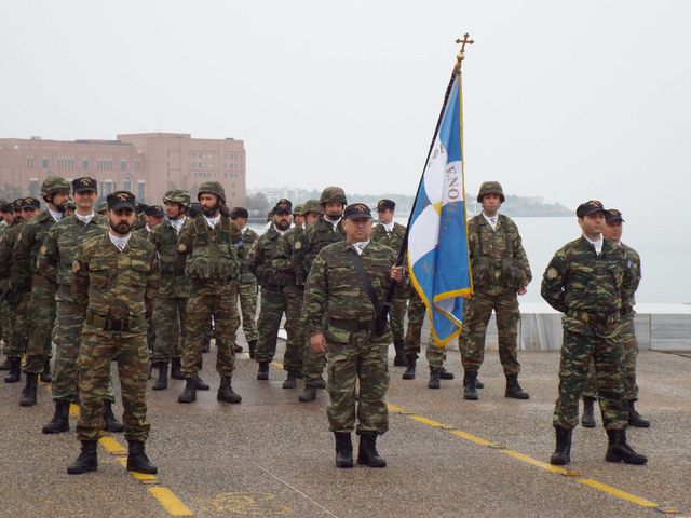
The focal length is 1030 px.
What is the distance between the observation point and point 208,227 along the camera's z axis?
35.8ft

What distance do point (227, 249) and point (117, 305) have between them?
10.5 ft

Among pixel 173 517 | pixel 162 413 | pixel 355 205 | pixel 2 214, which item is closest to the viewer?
pixel 173 517

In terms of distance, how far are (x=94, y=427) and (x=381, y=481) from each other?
2.17 meters

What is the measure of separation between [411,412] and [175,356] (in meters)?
3.49

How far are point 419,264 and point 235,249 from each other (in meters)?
3.06

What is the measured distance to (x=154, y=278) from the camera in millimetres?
8320

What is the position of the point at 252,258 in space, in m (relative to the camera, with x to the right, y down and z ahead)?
(-1.16, -0.01, 12.78)

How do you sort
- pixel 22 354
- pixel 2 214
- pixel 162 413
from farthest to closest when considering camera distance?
pixel 2 214, pixel 22 354, pixel 162 413

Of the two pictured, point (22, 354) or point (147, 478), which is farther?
point (22, 354)

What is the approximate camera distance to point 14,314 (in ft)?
39.5

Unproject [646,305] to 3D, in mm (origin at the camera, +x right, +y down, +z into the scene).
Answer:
(5063, 791, 17281)

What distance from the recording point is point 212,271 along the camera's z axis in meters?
10.7

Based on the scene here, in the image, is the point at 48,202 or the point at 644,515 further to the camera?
the point at 48,202

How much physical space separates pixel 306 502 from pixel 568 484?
2033 millimetres

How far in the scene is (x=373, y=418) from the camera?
8.10m

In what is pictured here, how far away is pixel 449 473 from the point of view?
307 inches

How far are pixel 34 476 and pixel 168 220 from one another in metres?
5.40

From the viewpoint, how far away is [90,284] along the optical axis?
314 inches

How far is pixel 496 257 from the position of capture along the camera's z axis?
37.1 feet

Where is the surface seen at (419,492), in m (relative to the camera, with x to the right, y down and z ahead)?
(0.52, 1.64, 7.21)

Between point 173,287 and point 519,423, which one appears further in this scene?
point 173,287

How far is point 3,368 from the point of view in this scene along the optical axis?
13.1 meters
